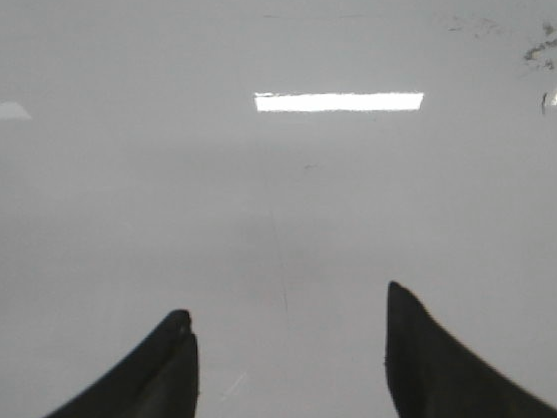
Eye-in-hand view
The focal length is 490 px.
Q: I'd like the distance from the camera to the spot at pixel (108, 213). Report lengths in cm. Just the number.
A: 34.8
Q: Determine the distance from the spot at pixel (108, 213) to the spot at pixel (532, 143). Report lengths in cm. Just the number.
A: 29.3
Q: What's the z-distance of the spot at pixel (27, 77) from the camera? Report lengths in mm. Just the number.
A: 335
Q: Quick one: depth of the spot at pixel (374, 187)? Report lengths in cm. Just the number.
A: 33.7
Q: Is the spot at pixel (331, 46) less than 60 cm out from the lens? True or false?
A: true
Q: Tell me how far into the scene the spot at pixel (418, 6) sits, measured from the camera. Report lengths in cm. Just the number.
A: 31.7
